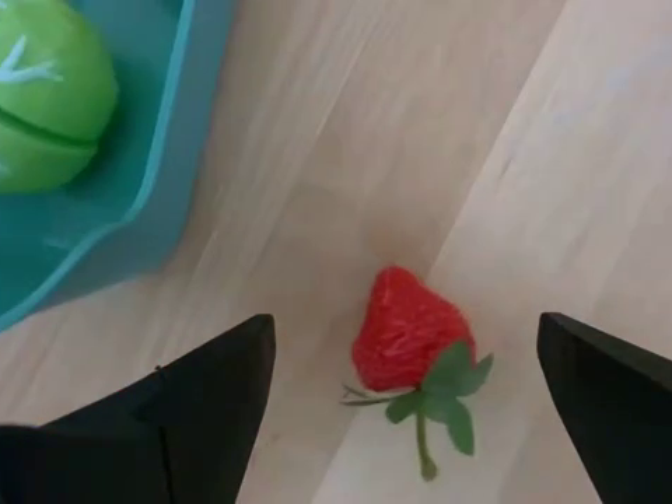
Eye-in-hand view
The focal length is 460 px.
Query: Along the viewing direction, how far away is the spot at <335, 212>? A rough figure will do.
Result: 14 centimeters.
Query: Compare the depth of the spot at <137, 241> and the spot at <357, 161>. Which is farther?
Result: The spot at <357, 161>.
Query: What's the distance from my viewpoint to the spot at <210, 51>? A rough figure will do.
Result: 12 centimeters.
Query: I want to know how far the spot at <602, 153> is from the camera. A rough figure will do.
Result: 13 centimeters.
